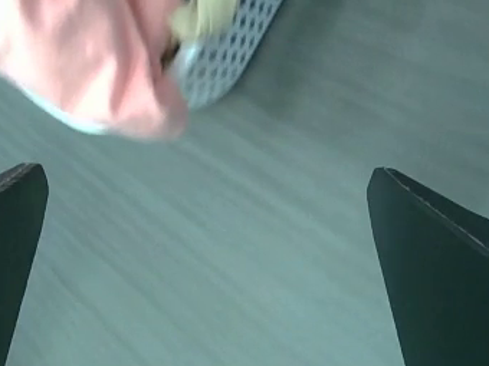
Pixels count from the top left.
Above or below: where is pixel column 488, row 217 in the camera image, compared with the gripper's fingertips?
Below.

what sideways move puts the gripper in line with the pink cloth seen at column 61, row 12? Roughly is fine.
Left 6 cm.

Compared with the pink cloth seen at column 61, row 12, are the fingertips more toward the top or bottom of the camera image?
Bottom.

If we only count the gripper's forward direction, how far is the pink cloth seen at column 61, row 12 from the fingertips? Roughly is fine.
About 10 cm.

